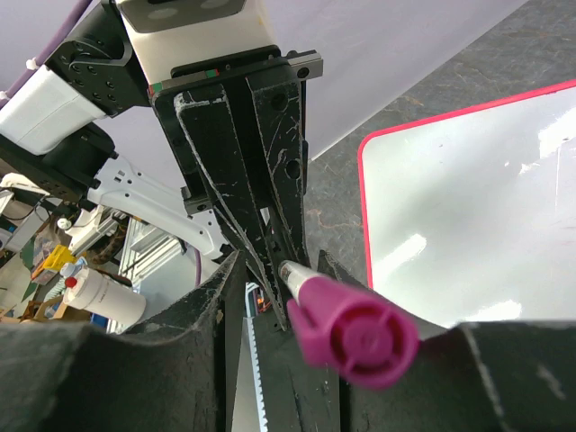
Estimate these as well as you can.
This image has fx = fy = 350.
z offset the surface at (24,240) from the surface at (47,123) (millimetres): 434
depth to the surface at (179,181) (millimetres): 810
measured distance the surface at (179,181) to the surface at (190,41) (millimetres): 699
distance between the surface at (309,403) and the surface at (363,151) (millimetres): 338
more distant of the surface at (363,151) / the surface at (559,174): surface at (363,151)
the surface at (309,403) distance from lens (millimetres): 469
point-to-point distance the surface at (24,240)–the surface at (559,174) (millimetres): 934
